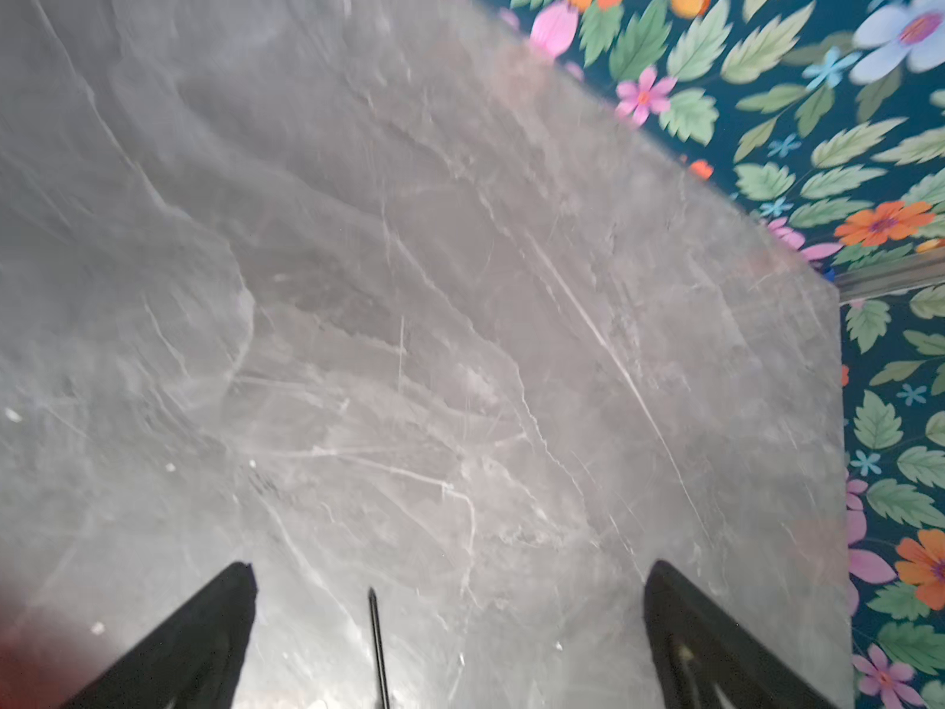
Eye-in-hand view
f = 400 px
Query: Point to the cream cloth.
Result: I can't answer that: there isn't a cream cloth in the photo.
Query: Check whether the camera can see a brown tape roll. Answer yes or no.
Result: No
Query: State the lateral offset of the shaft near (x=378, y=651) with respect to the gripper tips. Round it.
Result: Left: 5 cm
